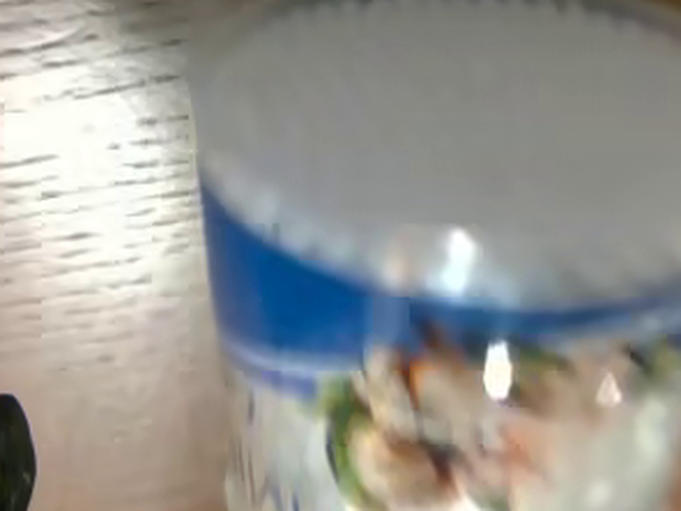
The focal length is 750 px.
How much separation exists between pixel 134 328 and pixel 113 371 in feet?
0.048

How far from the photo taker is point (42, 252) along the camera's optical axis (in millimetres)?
153

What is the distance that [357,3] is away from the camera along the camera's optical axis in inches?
4.81

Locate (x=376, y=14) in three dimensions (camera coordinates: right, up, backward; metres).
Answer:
(0.006, 0.039, -0.119)

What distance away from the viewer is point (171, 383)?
7.14 inches

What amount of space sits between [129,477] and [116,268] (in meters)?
0.070

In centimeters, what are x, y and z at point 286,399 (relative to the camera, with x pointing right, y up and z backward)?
(-0.6, -1.8, -9.6)

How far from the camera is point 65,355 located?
17.2cm

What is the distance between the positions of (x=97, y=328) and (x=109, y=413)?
2.8 centimetres

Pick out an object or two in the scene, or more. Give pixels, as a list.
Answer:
- blue label band (291, 293)

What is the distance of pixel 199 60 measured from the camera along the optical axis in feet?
0.428

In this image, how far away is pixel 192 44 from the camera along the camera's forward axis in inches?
5.07

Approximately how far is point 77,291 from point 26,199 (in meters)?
0.024

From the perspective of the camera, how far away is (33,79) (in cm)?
13.0

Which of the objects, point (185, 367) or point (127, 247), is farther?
point (185, 367)

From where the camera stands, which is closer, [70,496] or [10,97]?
[10,97]

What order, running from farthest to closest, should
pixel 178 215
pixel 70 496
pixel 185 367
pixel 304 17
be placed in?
pixel 70 496 > pixel 185 367 > pixel 178 215 > pixel 304 17

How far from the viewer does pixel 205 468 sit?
0.203 m
